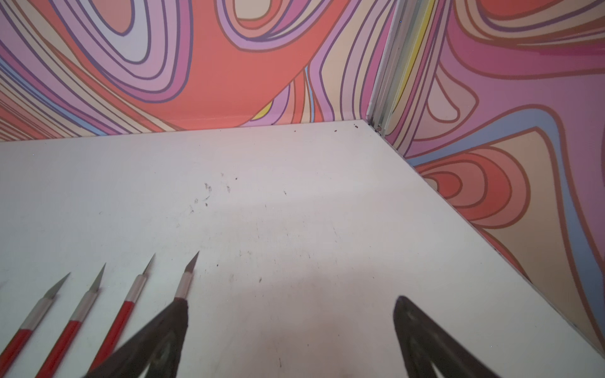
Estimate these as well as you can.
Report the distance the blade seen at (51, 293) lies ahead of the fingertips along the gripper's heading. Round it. 6 cm
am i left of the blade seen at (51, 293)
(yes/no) no
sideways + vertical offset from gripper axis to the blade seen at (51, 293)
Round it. 20 cm to the left, 7 cm down
